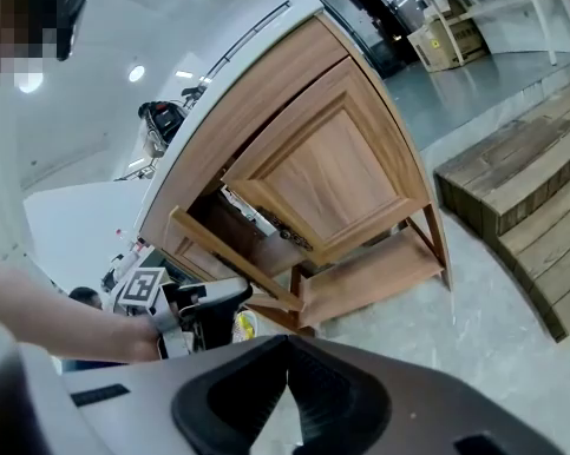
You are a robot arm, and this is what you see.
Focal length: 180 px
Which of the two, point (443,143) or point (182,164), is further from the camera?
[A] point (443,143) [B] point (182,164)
[A]
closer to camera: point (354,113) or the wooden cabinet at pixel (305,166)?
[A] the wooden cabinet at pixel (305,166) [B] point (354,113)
[B]
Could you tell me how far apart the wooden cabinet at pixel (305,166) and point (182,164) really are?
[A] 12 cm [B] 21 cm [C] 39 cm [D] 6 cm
[B]
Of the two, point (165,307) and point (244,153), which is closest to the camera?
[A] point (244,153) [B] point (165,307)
[B]
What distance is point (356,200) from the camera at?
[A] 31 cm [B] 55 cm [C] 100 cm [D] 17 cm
[A]
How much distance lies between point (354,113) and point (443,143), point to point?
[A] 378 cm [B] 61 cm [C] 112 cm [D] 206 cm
[B]
